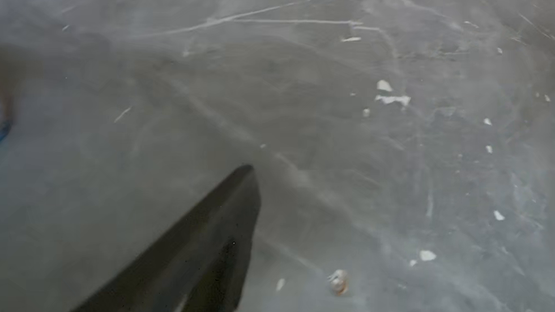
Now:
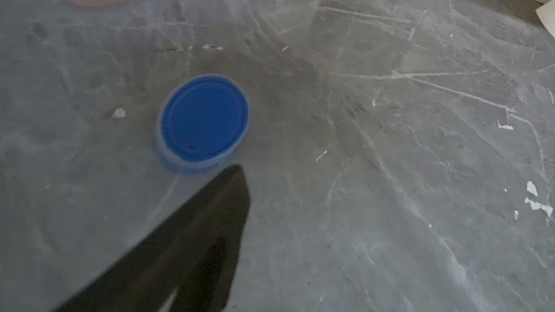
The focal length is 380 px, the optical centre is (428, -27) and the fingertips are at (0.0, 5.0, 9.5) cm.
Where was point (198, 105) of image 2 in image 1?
out of view
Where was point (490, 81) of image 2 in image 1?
[330, 2]
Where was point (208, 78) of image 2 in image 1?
out of view
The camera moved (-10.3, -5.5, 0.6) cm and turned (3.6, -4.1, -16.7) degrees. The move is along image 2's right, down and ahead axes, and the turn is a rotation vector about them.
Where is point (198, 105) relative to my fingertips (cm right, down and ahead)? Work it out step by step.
In image 1: out of view, so can't triangulate
Depth ~ 15.4 cm
Right of the camera ~ -9.3 cm
Down from the camera ~ 5.0 cm
From the fingertips = (right, down, depth) - fingertips = (-9.3, 5.0, 15.4) - (0.0, 5.0, 9.5) = (-9.3, 0.0, 5.9) cm
Would closing now pinch that exact spot? no
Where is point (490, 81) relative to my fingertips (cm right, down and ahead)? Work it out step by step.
In image 1: (330, 2)
Lens distortion: small
With the camera's turn undone = (330, 2) rotated by (-3.6, 4.1, 16.7) degrees = (350, 0)
Shift in x = 350 - 490 = -140 px
Pixels from centre = 350 - 428 = -78 px
Depth = (focal length * move right - pixels from centre * move ahead) / shift = (380 * (-10.3) - (-78) * 0.6) / (-140) = (-3914 - (-46.8)) / (-140) = -3867.2 / (-140) = 27.6 cm
Right of the camera ~ 4.6 cm
Down from the camera ~ 7.3 cm
From the fingertips = (right, down, depth) - fingertips = (4.6, 7.3, 27.6) - (0.0, 5.0, 9.5) = (4.6, 2.3, 18.1) cm
Would closing now pinch that exact spot? no
